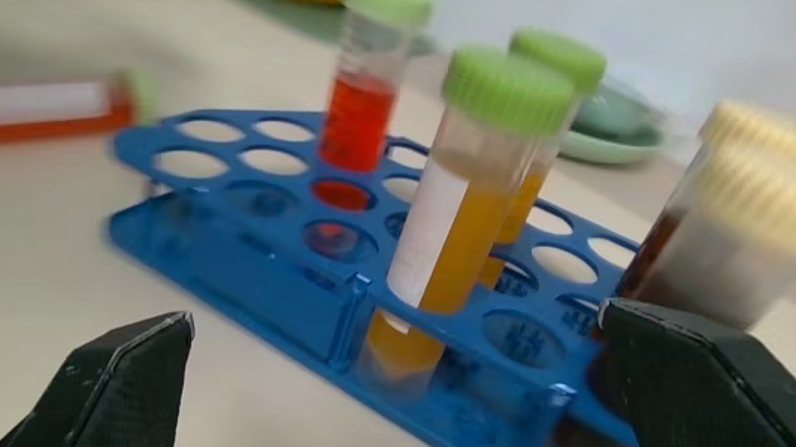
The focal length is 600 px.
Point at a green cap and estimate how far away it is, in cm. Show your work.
Position in the image: (510, 93)
Endpoints: (449, 70), (568, 113)
Apparent size = √((568 - 449)² + (113 - 70)²) = 127 px
Real size ≈ 3.3 cm
Depth = focal length × real size / apparent size = 600 × 3.3 / 127 = 15.6 cm
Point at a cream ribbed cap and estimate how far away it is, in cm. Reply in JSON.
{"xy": [778, 207], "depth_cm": 12.8}
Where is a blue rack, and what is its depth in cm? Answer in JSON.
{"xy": [290, 265], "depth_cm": 20.8}
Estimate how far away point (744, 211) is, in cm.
13.2
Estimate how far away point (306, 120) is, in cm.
29.8
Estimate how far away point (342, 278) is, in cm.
19.6
